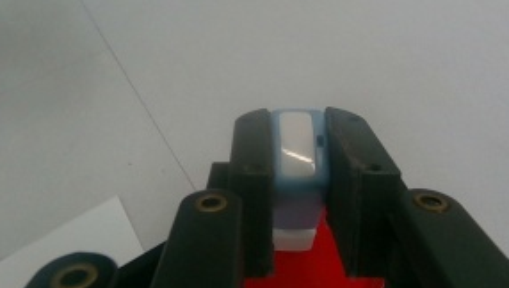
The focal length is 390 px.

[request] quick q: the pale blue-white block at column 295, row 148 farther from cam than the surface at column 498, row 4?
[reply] No.
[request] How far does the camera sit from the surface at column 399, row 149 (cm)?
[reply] The z-distance from the camera to the surface at column 399, row 149 is 18.2 centimeters.
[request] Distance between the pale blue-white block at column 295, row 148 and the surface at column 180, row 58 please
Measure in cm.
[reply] The distance from the pale blue-white block at column 295, row 148 to the surface at column 180, row 58 is 14.6 centimeters.
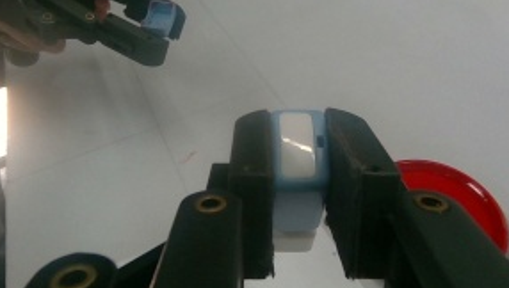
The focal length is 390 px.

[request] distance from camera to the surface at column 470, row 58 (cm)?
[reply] From the lens, the surface at column 470, row 58 is about 31.3 centimeters away.
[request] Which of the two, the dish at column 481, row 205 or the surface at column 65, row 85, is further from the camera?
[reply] Checking the dish at column 481, row 205 against the surface at column 65, row 85, the farther from the camera turns out to be the surface at column 65, row 85.
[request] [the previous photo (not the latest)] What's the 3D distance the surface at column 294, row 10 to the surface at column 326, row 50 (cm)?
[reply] The direct distance between the surface at column 294, row 10 and the surface at column 326, row 50 works out to 4.0 centimeters.
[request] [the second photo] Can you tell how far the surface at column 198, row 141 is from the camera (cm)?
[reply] Measured from the camera, the surface at column 198, row 141 is 27.6 centimeters away.
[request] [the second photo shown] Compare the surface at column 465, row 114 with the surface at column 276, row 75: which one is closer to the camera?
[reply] For the surface at column 465, row 114 versus the surface at column 276, row 75, closer to the camera is the surface at column 465, row 114.
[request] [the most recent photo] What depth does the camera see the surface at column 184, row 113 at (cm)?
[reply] The camera sees the surface at column 184, row 113 at a depth of 29.7 centimeters.
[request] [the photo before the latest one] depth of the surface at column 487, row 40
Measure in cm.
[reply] From the lens, the surface at column 487, row 40 is about 21.9 centimeters away.
